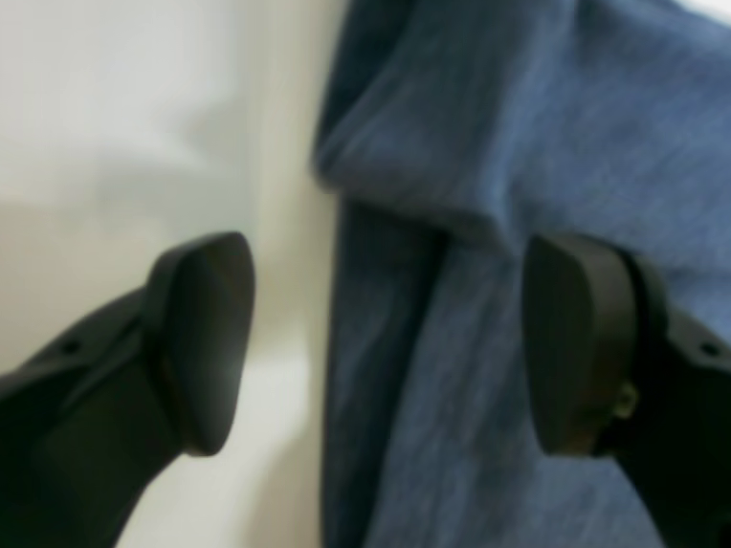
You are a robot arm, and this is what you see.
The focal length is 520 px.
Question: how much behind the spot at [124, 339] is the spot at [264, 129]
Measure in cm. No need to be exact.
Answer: approximately 4 centimetres

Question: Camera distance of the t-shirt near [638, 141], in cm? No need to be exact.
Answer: approximately 13 centimetres

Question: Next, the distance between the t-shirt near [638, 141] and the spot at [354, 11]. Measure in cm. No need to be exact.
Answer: approximately 8 centimetres

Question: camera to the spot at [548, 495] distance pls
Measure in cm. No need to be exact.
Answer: approximately 14 centimetres

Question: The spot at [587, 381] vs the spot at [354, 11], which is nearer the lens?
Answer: the spot at [587, 381]

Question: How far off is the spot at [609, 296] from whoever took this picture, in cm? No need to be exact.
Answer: approximately 8 centimetres

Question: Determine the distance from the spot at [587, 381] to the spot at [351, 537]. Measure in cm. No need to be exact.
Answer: approximately 8 centimetres

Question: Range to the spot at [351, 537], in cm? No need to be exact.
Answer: approximately 13 centimetres

